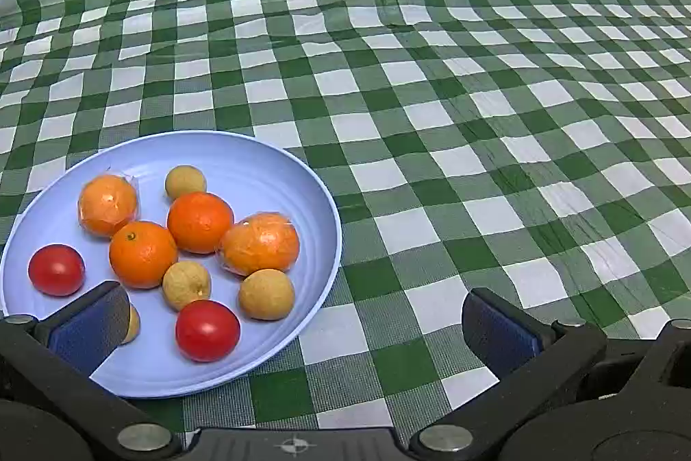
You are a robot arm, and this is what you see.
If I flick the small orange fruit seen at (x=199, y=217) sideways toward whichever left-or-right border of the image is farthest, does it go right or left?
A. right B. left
A
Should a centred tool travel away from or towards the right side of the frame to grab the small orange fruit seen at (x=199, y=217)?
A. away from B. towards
A
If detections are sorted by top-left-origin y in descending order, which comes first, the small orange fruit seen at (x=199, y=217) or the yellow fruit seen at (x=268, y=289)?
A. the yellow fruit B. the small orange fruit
A
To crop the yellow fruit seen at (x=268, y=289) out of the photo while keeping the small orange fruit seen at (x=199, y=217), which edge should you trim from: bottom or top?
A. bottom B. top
A
